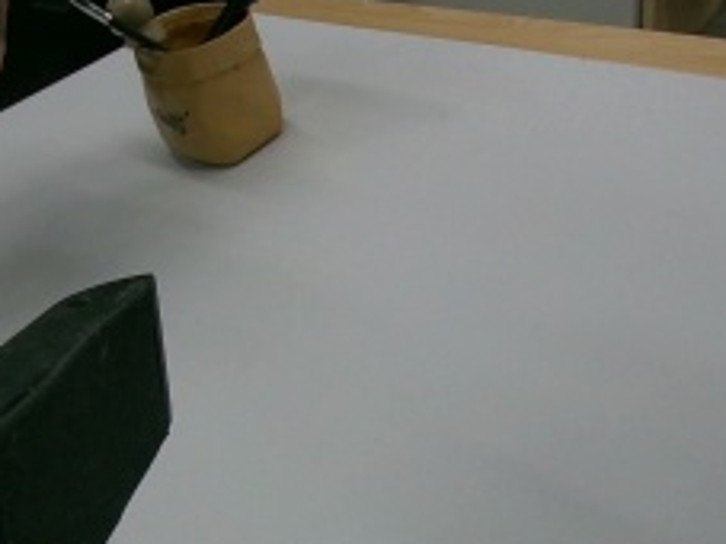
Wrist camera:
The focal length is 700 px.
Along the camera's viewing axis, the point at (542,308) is 29cm out.
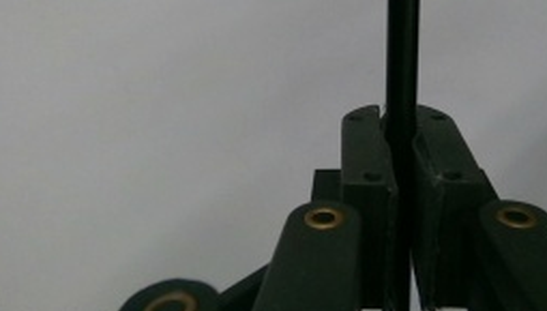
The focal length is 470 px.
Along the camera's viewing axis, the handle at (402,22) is 8cm out.
